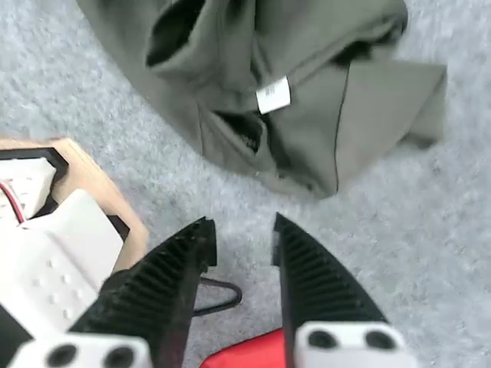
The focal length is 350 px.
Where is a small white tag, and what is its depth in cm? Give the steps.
Pixel: (272, 94)
Opposite edges: (257, 102), (289, 89)
Size in pixels = √((289 - 257)² + (102 - 89)²) = 35 px
Actual size ≈ 1.8 cm
Depth = focal length × actual size / size in pixels = 350 × 1.8 / 35 = 18.0 cm
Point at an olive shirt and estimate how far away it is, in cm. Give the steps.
Pixel: (376, 99)
Opposite edges: (146, 99), (444, 99)
Size in pixels = 444 - 146 = 298 px
Actual size ≈ 16.3 cm
Depth = focal length × actual size / size in pixels = 350 × 16.3 / 298 = 19.1 cm
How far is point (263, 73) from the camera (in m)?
0.183
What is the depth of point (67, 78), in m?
0.182
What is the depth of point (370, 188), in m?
0.215
